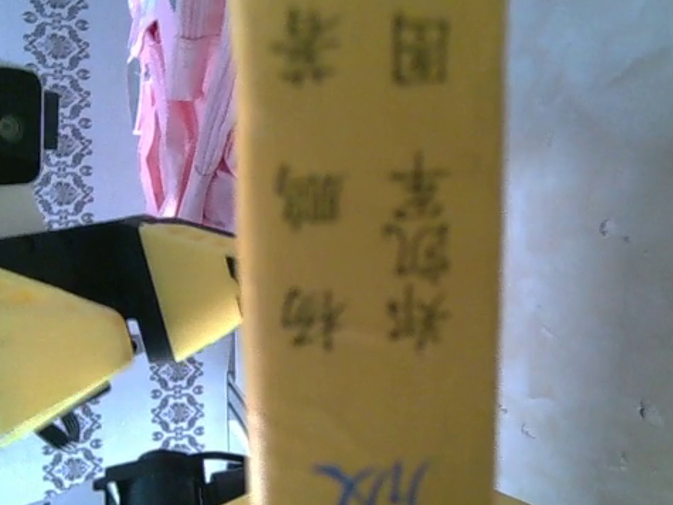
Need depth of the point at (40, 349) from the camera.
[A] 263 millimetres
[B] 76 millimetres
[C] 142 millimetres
C
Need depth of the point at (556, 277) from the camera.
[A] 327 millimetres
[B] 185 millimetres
B
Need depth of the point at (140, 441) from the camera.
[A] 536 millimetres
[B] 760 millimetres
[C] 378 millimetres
B
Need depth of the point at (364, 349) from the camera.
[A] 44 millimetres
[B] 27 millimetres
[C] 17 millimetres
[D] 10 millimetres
A
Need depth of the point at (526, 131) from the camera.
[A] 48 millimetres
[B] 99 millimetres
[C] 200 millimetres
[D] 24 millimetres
C
